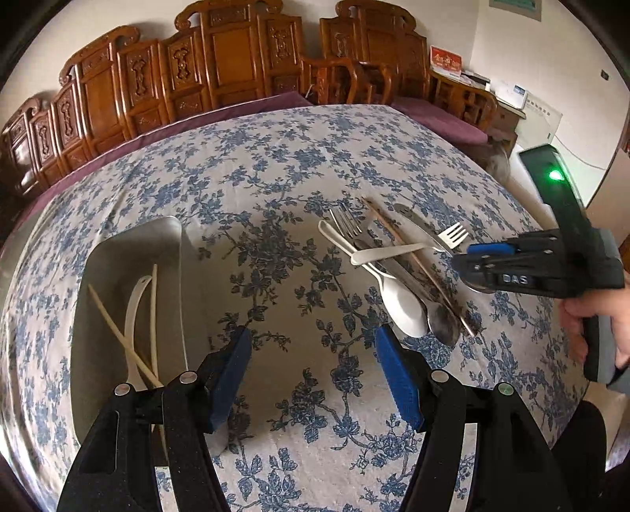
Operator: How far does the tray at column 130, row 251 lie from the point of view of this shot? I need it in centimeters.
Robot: 20.5 centimeters
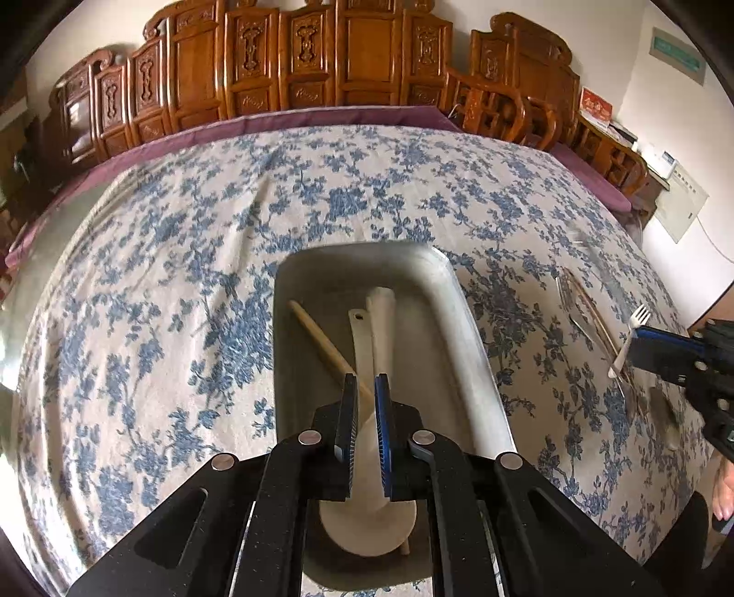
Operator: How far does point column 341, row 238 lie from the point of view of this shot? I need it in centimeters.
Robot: 28.0 centimeters
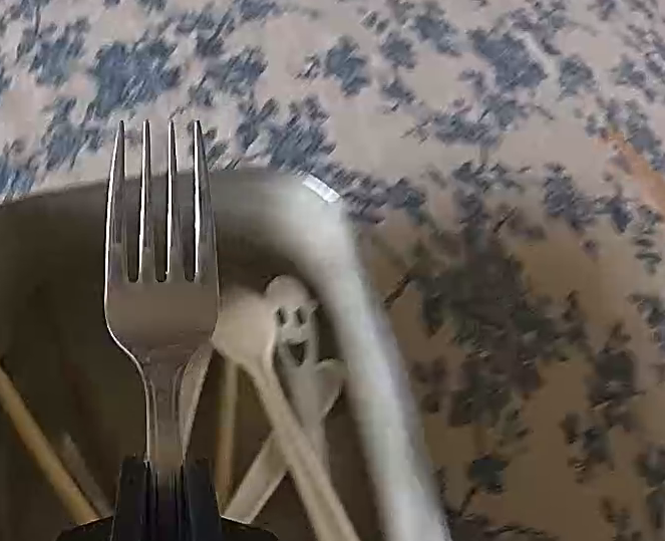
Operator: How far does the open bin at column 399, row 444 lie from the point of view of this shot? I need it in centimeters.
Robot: 16.0 centimeters
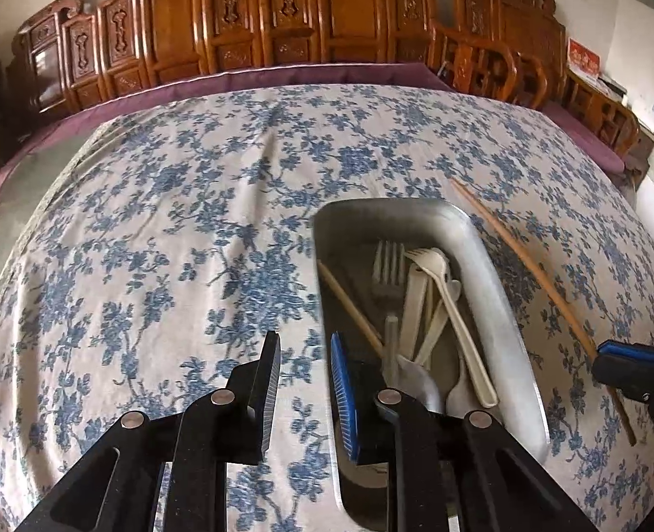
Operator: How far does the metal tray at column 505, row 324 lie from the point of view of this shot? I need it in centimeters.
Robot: 16.7 centimeters
